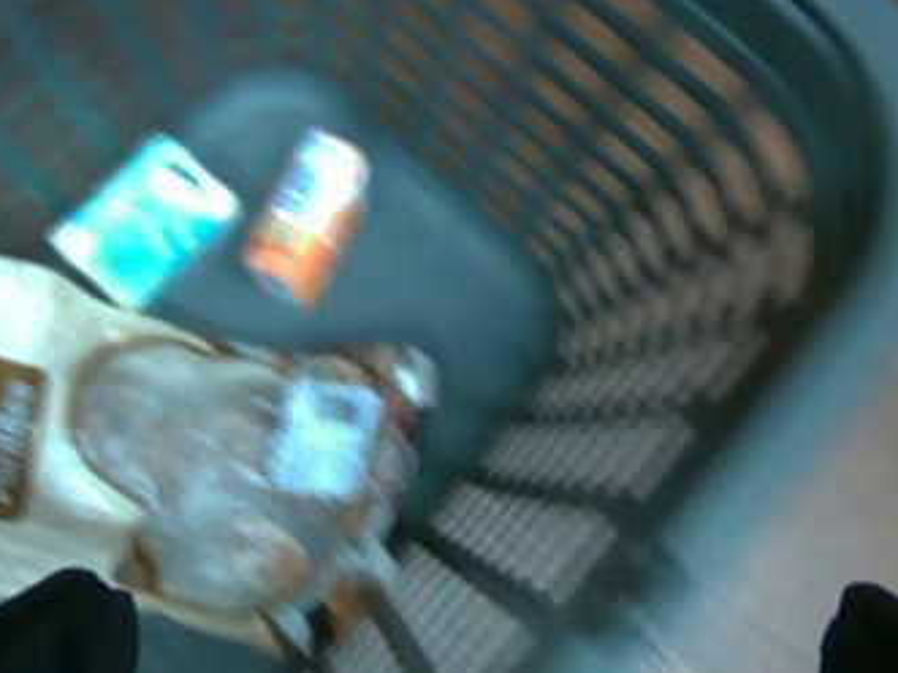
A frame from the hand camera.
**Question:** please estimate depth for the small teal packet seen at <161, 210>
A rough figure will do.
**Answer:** 42 centimetres

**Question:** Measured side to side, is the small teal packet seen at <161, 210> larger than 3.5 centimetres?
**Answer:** yes

